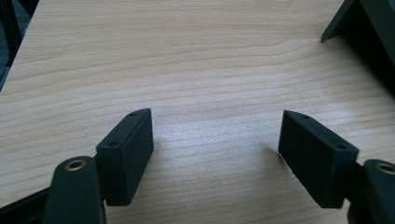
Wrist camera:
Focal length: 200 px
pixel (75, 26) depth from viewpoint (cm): 15.4
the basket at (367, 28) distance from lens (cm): 15.9
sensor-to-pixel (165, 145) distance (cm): 11.1
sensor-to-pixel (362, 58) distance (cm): 14.6
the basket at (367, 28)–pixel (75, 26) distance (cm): 22.8
